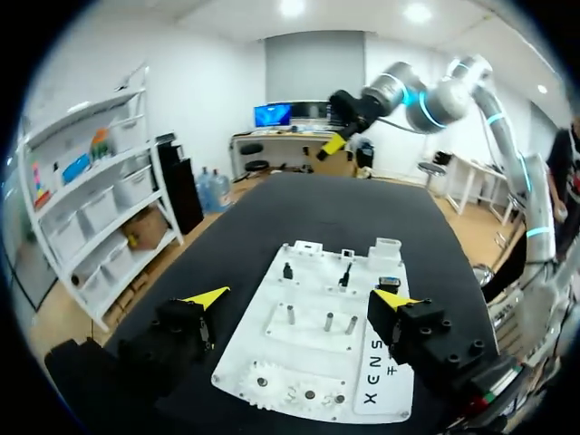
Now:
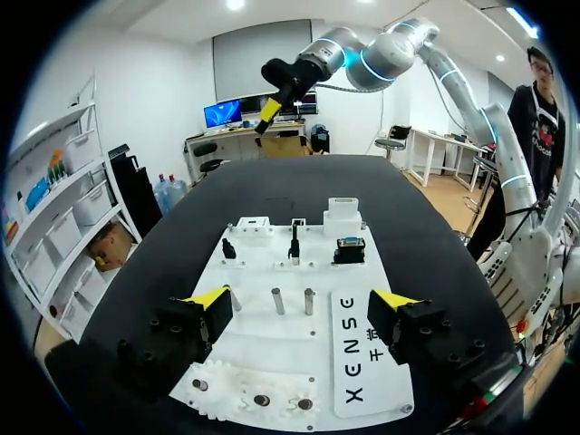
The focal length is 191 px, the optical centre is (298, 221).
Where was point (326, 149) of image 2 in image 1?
[370, 165]
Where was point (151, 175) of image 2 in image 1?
[195, 166]
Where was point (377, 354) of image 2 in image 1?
[392, 370]
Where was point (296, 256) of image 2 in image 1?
[345, 285]
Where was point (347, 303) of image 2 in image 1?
hidden
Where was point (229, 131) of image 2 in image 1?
[277, 134]
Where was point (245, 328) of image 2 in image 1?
[297, 339]
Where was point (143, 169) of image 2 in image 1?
[188, 159]
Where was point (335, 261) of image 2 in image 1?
hidden
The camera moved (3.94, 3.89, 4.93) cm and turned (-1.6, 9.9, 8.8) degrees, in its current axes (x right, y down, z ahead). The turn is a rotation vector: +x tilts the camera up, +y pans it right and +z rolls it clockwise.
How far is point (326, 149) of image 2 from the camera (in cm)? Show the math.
Match in image 1: (370, 165)
Lens distortion: small
Corrected for the turn = (370, 165) rotated by (1.6, -9.9, -8.8) degrees = (326, 154)
Shift in y = 154 − 149 = 5 px, too small to triangulate
Depth ≈ 252.8 cm
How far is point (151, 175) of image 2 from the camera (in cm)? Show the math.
Match in image 1: (195, 166)
Lens distortion: too large to triangulate
Depth ≈ 165.4 cm
